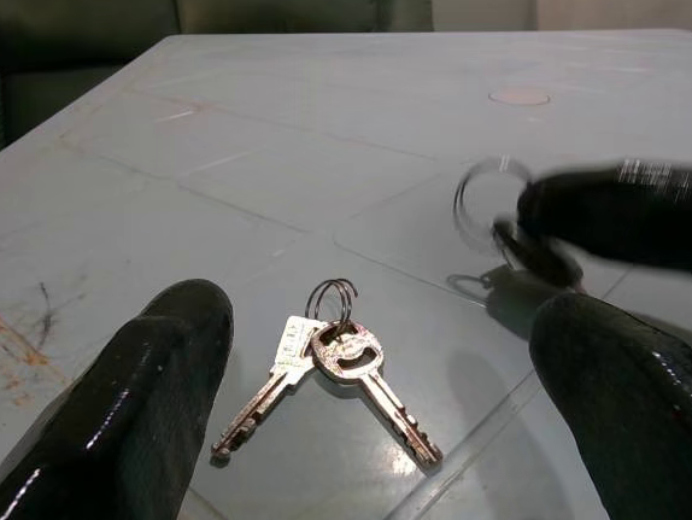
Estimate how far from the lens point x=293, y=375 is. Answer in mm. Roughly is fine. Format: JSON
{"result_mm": 141}
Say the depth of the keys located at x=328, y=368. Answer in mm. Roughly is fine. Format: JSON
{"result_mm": 141}
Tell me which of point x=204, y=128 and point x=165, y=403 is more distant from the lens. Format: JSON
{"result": "point x=204, y=128"}
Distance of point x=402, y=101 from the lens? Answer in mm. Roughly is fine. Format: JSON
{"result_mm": 399}
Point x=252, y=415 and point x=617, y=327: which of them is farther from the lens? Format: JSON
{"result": "point x=252, y=415"}
